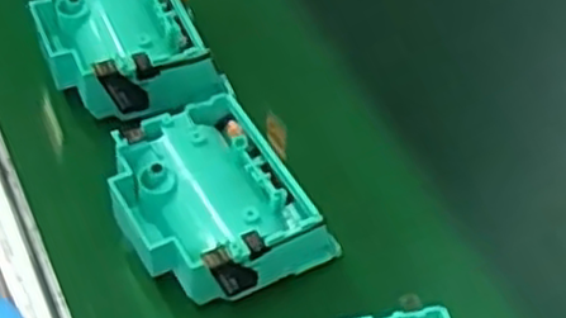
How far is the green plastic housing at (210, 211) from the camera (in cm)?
36.4
